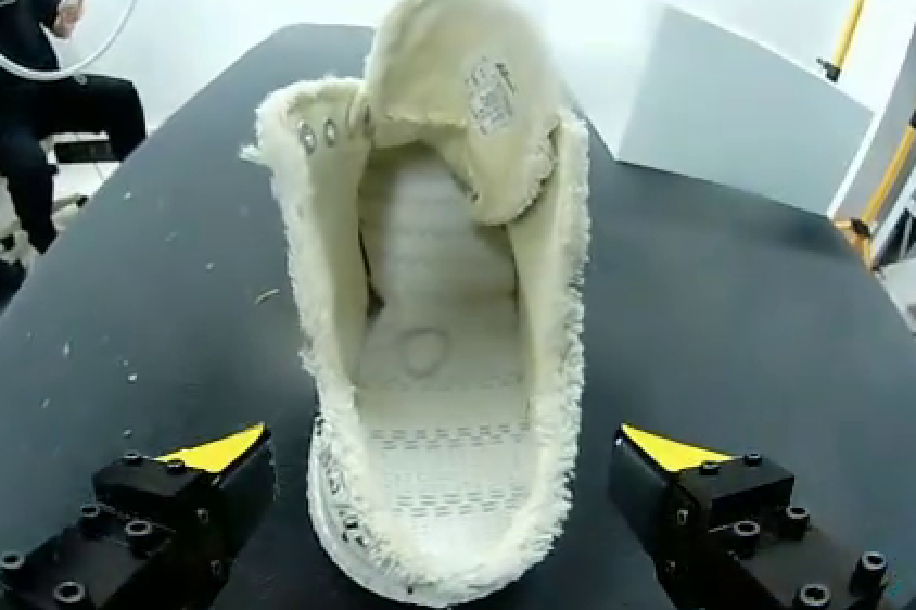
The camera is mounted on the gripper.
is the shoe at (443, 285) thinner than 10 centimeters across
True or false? true
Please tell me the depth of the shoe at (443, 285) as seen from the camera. It's about 20.3 centimeters away.
